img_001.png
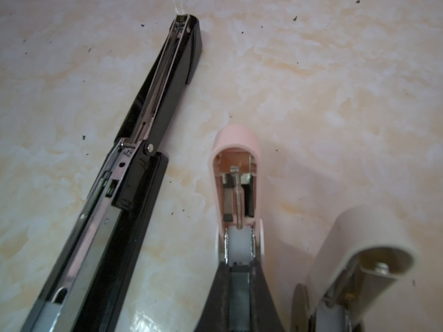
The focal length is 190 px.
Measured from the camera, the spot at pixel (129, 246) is 12.7 cm away.
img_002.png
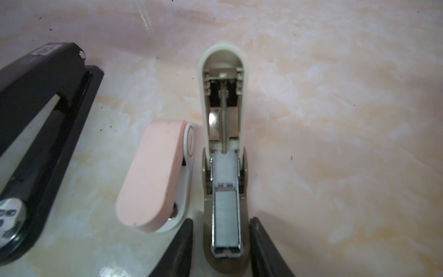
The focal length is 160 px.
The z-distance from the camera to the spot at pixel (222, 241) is 7.8 cm.
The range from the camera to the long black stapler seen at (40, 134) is 11.1 cm.
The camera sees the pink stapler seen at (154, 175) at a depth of 7.8 cm.
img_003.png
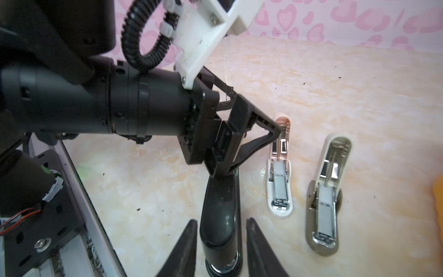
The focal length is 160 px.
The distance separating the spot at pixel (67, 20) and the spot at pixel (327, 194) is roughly 23.4 cm.
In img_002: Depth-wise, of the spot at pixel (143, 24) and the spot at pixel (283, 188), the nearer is the spot at pixel (283, 188).
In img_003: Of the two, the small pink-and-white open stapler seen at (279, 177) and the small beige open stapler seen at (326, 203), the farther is the small pink-and-white open stapler.
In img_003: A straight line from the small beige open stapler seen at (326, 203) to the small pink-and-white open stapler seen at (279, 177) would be 5.0 cm long.
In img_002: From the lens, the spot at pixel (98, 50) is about 17.8 cm away.
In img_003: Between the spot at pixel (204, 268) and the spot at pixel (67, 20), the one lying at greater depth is the spot at pixel (204, 268).
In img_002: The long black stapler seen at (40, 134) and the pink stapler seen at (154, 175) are 10.2 cm apart.
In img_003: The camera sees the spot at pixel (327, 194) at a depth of 16.5 cm.
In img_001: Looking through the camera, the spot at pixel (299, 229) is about 12.2 cm away.
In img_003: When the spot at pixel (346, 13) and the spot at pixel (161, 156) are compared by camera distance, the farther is the spot at pixel (346, 13).
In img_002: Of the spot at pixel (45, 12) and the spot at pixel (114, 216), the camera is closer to the spot at pixel (114, 216).
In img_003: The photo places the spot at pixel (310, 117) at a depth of 27.9 cm.
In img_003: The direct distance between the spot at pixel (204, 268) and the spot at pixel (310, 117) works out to 26.9 cm.
